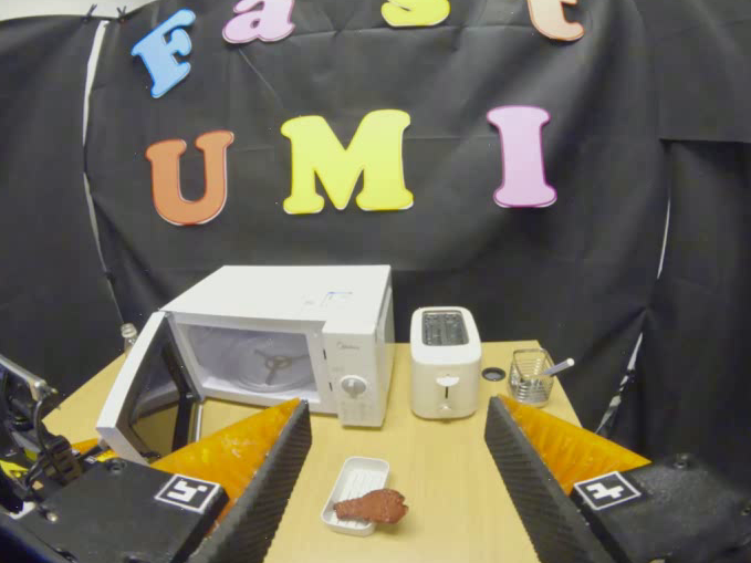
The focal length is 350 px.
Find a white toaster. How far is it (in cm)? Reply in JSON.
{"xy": [447, 351], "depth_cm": 59.3}
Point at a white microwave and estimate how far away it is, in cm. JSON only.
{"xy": [279, 321], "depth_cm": 54.6}
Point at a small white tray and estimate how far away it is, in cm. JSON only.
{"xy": [363, 476], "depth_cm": 47.3}
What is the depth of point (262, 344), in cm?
75.1
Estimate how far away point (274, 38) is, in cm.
80.2
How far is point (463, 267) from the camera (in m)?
0.95
